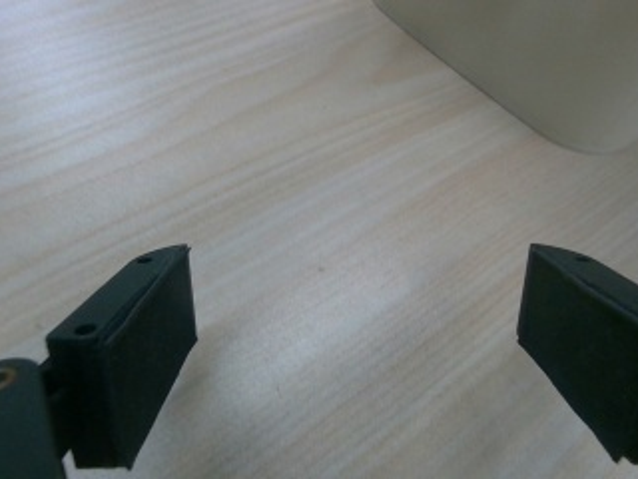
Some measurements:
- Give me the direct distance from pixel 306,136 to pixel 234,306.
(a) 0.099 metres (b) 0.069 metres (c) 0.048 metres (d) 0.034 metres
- (b) 0.069 metres
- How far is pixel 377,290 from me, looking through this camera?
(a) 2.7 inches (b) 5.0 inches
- (b) 5.0 inches
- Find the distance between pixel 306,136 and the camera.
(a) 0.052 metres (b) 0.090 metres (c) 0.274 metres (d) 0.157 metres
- (d) 0.157 metres
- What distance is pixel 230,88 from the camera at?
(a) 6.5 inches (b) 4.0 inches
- (a) 6.5 inches
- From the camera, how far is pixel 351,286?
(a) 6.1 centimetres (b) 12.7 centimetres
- (b) 12.7 centimetres
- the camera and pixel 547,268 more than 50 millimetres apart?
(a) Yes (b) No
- (a) Yes
